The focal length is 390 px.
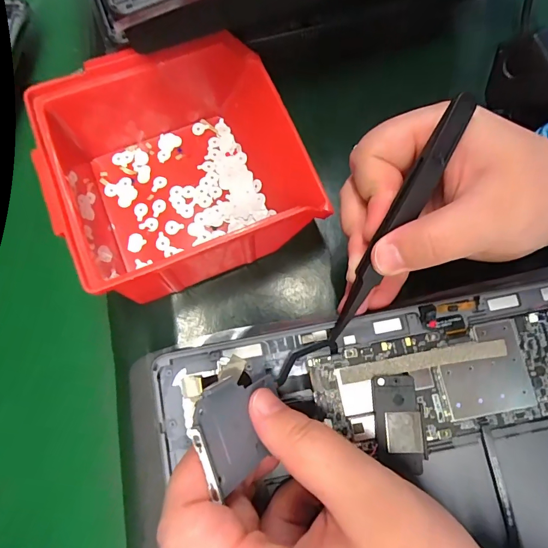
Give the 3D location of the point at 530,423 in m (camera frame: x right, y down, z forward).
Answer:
(0.113, 0.066, 0.170)

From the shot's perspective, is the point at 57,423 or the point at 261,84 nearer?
the point at 261,84

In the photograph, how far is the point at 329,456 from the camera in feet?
0.411

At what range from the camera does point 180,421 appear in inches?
6.92

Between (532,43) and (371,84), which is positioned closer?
(532,43)

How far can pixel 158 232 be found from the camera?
0.250 meters

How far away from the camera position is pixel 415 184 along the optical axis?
154 mm

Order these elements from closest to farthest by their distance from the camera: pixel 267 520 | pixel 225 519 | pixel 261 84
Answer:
pixel 225 519 → pixel 267 520 → pixel 261 84

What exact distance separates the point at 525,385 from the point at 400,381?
0.056 meters

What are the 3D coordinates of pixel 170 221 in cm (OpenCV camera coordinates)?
(-6.7, -3.4, 25.0)

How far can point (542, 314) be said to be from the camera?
179 mm

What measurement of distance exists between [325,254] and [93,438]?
0.213 metres

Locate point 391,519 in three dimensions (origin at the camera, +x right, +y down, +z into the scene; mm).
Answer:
(33, 70, 110)

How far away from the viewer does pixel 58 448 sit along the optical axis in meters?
0.272

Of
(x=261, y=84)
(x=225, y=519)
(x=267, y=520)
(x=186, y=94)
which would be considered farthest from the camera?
(x=186, y=94)

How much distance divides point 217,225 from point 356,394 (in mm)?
137

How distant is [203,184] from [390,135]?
13.7 cm

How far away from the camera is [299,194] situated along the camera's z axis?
23.5cm

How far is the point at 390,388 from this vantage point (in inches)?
6.67

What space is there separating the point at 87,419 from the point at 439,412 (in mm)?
248

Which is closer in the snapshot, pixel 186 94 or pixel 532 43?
pixel 532 43

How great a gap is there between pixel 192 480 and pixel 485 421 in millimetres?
128

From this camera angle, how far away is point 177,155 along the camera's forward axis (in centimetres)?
26.3
